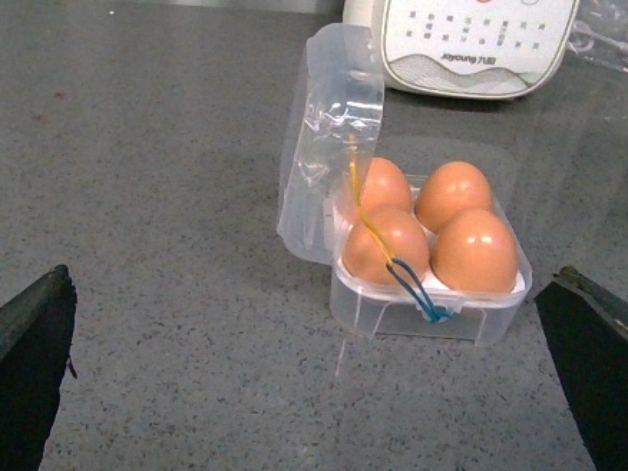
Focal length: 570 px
estimated depth of the egg:
10.8 inches.
the egg width across:
1.5 inches.
